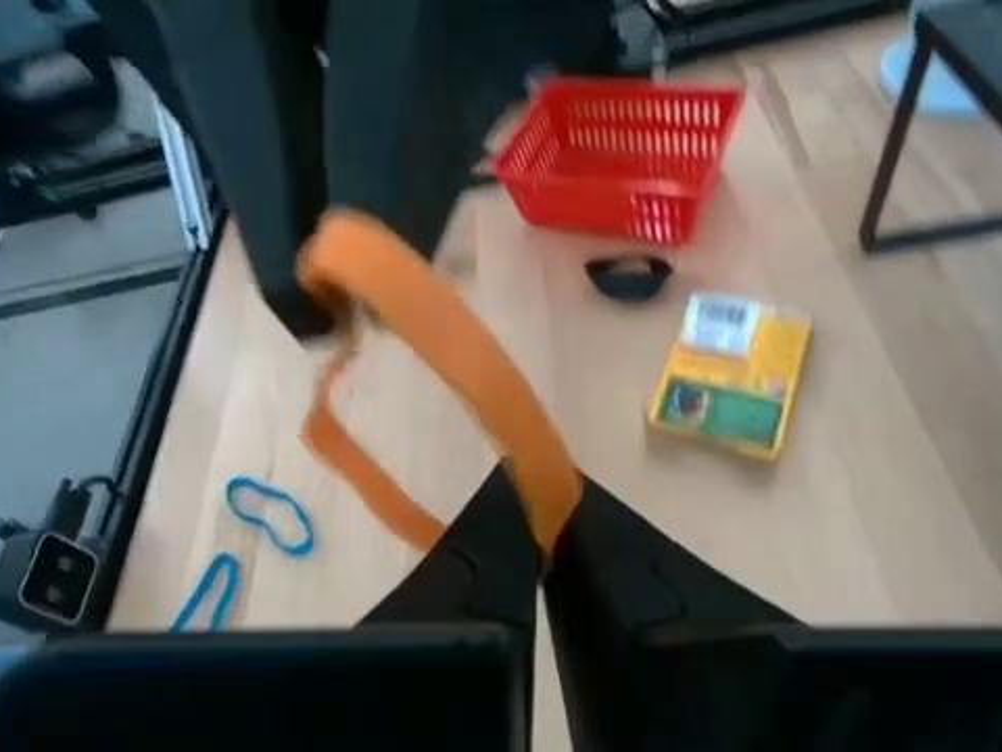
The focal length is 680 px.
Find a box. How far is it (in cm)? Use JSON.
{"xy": [731, 372], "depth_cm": 38.6}
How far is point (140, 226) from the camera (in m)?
2.209
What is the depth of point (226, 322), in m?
0.537
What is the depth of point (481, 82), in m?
0.095
